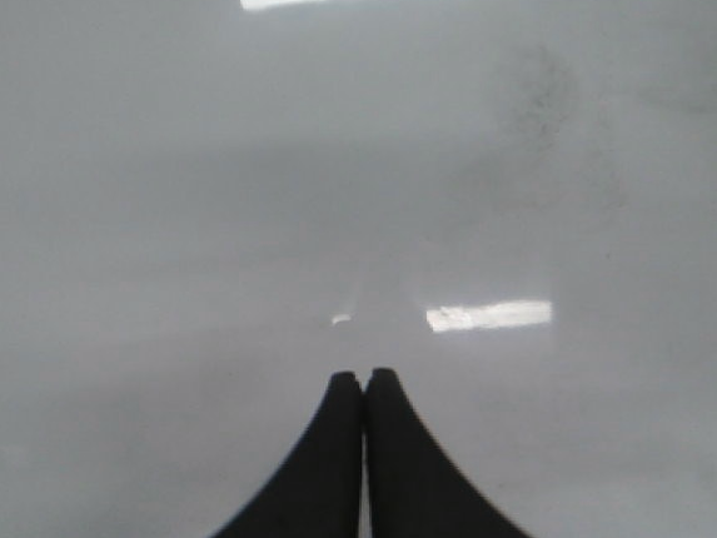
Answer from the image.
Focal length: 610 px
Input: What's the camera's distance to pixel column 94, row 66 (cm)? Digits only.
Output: 19.1
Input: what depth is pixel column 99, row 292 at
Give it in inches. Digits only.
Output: 7.5
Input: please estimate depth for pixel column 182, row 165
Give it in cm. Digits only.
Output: 18.9
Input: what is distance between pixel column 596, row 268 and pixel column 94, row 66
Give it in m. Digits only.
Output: 0.166
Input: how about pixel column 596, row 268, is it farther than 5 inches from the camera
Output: Yes
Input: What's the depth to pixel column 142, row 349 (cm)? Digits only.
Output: 19.0
